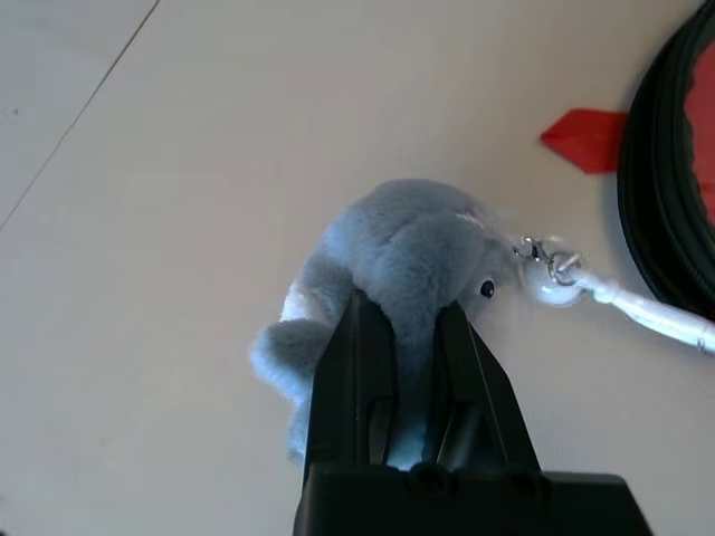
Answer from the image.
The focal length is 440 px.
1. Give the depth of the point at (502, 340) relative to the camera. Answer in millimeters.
Approx. 168 millimeters
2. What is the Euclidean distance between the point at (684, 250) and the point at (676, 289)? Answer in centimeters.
Approx. 1.3 centimeters
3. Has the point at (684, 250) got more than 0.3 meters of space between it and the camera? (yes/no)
No
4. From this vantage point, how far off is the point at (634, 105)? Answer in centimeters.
Approx. 17.4 centimeters
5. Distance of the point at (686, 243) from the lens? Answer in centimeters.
Approx. 14.6 centimeters
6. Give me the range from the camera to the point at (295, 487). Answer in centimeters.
Approx. 17.9 centimeters
